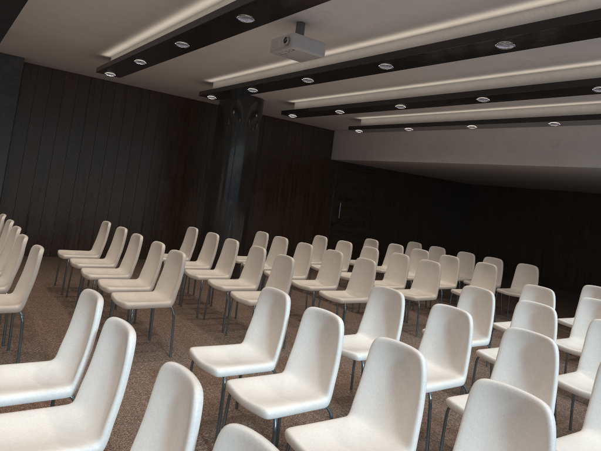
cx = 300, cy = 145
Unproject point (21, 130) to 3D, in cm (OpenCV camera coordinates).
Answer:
(-458, -25, 844)

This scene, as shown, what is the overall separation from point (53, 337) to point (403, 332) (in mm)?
4057

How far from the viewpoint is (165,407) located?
1912 millimetres

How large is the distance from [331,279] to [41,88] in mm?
5790

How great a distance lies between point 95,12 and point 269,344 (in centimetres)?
376

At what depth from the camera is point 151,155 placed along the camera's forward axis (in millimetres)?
9709

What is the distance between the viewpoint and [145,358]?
446cm

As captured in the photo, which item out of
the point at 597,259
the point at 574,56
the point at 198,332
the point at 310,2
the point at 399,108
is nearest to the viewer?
the point at 310,2

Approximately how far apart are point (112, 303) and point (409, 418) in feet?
10.9

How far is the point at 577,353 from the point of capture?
474cm

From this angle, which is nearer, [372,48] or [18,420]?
[18,420]

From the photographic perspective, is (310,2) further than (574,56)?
No

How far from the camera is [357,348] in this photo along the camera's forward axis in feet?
13.0

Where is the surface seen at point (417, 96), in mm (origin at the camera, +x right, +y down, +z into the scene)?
(1537, -659, 6785)

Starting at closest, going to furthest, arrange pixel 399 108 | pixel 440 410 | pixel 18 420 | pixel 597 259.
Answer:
1. pixel 18 420
2. pixel 440 410
3. pixel 399 108
4. pixel 597 259

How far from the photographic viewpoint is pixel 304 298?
25.9 ft

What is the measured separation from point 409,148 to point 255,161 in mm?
3215

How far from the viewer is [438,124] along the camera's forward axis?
8.30 metres

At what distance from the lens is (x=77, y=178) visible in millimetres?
8947

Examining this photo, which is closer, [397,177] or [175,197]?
[175,197]

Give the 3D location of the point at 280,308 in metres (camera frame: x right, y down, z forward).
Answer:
(-0.14, 1.12, 3.53)

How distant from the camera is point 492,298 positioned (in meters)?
4.78

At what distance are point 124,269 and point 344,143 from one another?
22.9ft
